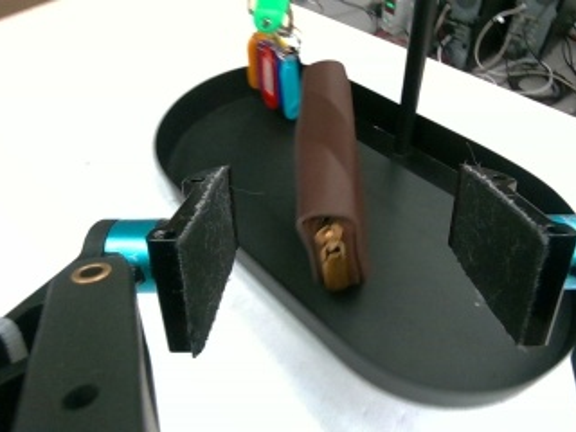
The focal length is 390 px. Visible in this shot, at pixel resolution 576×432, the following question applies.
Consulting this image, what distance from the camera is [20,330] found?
0.070 metres

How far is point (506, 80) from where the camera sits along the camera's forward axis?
52.46 inches

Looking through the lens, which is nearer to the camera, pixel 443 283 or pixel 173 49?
pixel 443 283

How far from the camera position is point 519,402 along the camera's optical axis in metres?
0.175

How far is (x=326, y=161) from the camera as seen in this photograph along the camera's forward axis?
0.191m

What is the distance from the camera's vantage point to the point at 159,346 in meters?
0.212

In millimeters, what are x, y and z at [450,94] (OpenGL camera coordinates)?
(150, 112, -350)

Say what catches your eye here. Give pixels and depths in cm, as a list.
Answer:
- black oval tray (434, 359): 18.8 cm

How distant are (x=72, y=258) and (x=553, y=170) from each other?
34.0cm

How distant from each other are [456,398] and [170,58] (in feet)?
1.276

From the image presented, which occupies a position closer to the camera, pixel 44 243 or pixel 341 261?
pixel 341 261

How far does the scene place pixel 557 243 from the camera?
6.5 centimetres

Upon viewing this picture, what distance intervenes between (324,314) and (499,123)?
0.233 m

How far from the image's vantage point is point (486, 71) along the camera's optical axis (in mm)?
1374

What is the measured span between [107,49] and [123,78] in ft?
0.227

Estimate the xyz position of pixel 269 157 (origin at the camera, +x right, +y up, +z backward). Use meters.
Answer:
(-0.014, 0.044, -0.295)

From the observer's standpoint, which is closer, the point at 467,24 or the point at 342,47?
the point at 342,47

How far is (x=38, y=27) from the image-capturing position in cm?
47.5
